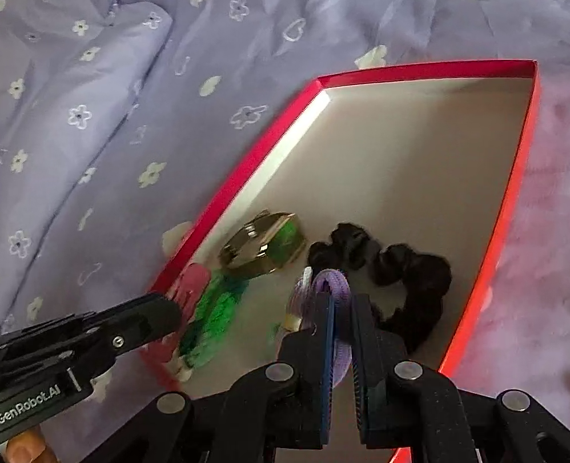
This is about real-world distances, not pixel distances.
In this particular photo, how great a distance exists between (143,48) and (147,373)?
23.95 inches

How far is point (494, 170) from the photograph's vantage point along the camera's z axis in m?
0.17

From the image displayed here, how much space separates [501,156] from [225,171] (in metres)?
0.24

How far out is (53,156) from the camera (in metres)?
0.51

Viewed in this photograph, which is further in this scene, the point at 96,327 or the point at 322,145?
the point at 322,145

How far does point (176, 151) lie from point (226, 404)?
386 mm

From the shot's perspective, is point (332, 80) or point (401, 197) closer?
point (401, 197)

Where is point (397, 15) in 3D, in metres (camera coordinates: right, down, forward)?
(0.117, -0.239, 0.320)

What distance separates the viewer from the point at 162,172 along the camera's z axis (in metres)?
0.40

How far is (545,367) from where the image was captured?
0.355 ft

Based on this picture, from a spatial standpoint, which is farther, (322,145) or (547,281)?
(322,145)

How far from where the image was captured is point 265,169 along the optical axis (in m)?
0.30

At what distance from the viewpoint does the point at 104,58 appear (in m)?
0.55

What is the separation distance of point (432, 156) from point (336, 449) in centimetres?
18.2

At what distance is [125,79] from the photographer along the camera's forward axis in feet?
1.90

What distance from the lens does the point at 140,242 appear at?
33.8 cm

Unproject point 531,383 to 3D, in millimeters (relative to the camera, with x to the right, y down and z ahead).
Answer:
(98, 65, 108)

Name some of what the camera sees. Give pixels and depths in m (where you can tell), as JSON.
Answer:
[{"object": "box", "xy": [513, 185], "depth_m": 0.137}, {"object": "lilac bow hair tie", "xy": [325, 285]}]
